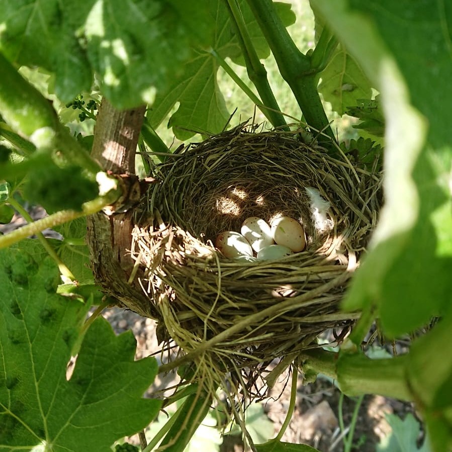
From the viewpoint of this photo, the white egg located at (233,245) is 0.349 m away.
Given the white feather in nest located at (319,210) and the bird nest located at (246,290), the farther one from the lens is the white feather in nest.
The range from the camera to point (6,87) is 0.214 m.
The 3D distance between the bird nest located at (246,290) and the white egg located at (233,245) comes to 0.061 m.
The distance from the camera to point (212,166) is 0.352 m.
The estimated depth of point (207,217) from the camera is 0.372 m.
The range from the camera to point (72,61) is 0.220 m.
